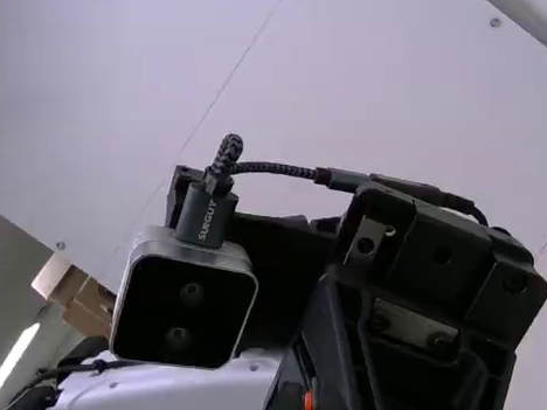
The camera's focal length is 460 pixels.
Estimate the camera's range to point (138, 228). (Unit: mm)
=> Roughly 791 mm.
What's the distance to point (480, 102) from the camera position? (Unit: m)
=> Roughly 0.723 m.
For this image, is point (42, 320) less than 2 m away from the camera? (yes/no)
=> No.
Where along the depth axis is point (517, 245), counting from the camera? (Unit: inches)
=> Roughly 5.7 in.
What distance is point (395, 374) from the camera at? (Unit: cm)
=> Roughly 13.2 cm.
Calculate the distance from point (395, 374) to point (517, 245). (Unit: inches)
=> Roughly 2.4 in.
